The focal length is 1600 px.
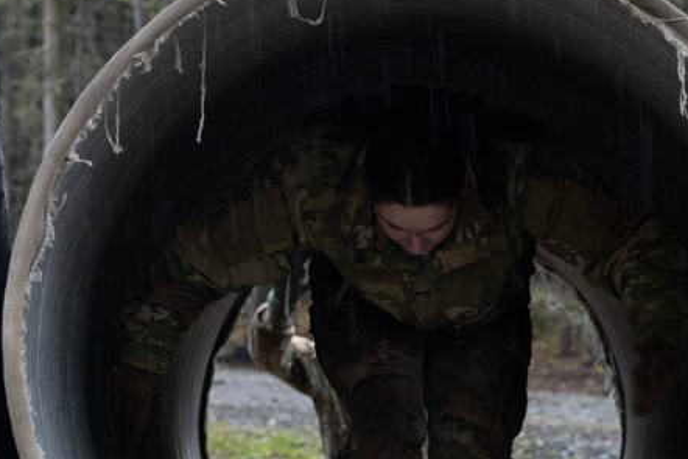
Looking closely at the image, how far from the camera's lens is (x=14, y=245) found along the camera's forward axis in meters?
3.29

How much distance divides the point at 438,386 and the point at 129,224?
1026mm

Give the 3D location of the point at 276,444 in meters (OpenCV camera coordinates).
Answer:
(-0.62, 1.98, 14.78)

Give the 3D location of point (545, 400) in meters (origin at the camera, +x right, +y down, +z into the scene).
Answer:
(2.41, 2.05, 19.05)

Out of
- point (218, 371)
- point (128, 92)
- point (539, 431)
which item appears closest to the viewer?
point (128, 92)

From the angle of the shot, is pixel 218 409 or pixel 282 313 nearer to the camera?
pixel 282 313

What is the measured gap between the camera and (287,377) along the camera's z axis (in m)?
7.22

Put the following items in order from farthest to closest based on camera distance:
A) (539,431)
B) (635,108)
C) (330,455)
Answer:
(539,431), (330,455), (635,108)

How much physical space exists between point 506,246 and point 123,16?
27799mm

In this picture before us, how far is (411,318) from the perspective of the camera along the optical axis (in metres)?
4.55

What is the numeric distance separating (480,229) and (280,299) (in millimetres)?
2525

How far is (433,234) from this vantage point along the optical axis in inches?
173

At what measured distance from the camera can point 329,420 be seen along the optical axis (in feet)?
22.0

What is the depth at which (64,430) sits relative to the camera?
12.0ft

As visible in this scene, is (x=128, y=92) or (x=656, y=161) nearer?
(x=128, y=92)

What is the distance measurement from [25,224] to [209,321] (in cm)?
266

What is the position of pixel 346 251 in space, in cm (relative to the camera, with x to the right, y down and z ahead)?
(1, 6, 448)

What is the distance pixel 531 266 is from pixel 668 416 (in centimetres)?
72

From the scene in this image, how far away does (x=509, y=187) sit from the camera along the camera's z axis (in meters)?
4.55

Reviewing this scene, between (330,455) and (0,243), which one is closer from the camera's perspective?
(0,243)

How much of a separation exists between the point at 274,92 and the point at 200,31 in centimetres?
125

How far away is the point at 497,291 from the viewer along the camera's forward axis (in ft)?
15.1

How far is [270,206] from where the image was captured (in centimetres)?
446
